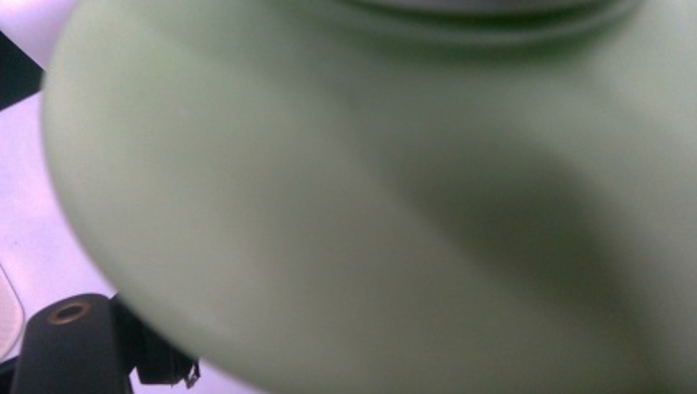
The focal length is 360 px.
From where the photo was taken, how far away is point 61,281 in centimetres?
24.9

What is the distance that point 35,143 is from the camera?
0.315 meters

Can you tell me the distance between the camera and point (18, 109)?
0.338 metres

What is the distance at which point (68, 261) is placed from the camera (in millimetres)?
256

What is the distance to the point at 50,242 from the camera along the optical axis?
0.265 m
